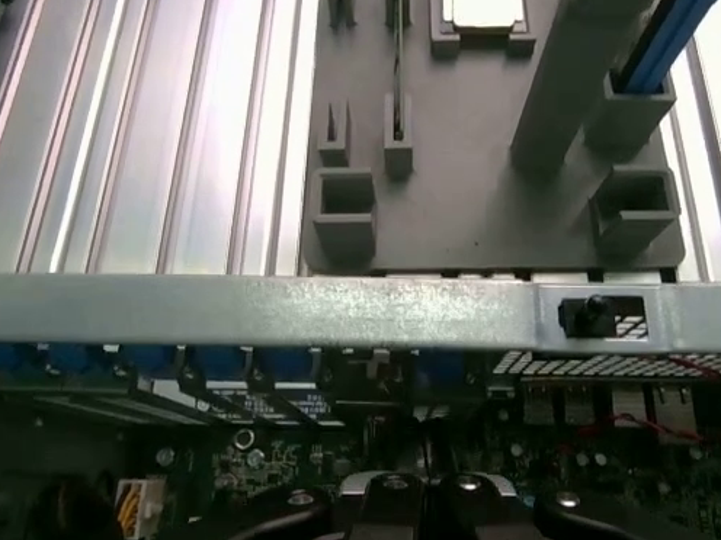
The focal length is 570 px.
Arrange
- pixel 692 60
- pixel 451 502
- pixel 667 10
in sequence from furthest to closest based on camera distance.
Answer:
pixel 692 60 → pixel 667 10 → pixel 451 502

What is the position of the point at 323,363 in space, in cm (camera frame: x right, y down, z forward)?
(-1.1, 2.7, 16.7)

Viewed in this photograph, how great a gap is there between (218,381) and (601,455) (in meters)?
0.170

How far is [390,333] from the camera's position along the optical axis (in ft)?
0.417

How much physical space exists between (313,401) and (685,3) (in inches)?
9.03

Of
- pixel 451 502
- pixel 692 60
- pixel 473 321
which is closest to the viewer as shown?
pixel 451 502

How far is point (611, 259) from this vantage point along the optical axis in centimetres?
30.2

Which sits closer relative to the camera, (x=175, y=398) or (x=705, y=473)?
(x=175, y=398)

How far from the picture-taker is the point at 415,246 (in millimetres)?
312

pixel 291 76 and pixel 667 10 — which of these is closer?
pixel 667 10

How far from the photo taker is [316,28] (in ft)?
1.219

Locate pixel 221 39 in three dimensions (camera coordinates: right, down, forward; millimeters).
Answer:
(-91, -152, 378)

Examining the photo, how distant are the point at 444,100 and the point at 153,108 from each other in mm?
181

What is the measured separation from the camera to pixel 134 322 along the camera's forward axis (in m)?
0.131

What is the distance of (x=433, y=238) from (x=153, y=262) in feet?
0.513

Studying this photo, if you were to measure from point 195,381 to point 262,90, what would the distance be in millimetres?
242

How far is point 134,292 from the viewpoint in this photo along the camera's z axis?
13.4 centimetres

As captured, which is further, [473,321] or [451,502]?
[473,321]

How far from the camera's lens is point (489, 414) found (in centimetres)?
26.0

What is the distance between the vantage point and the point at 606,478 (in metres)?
0.248

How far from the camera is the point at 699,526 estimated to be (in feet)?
0.788

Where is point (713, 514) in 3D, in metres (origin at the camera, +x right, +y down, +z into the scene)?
(0.154, 0.107, 0.241)

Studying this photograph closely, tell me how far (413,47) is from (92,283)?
0.284m
